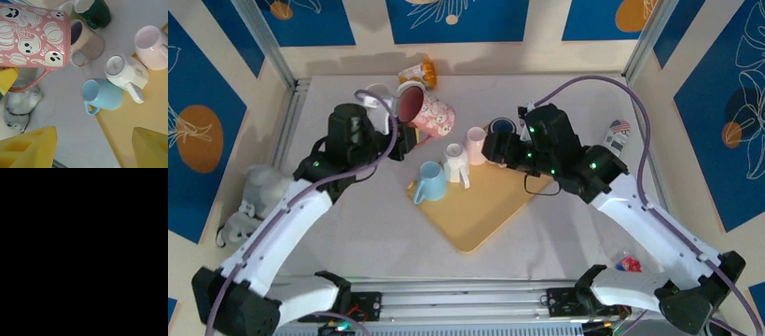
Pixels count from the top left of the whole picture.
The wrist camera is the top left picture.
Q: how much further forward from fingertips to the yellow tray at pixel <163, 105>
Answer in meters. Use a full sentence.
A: Ignoring sideways offset, the yellow tray at pixel <163, 105> is ahead of the fingertips along the approach axis by 0.200 m.
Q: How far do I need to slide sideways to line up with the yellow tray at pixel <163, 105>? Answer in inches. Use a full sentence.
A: Relative to the jaws, the side-to-side position of the yellow tray at pixel <163, 105> is 6.5 in right.
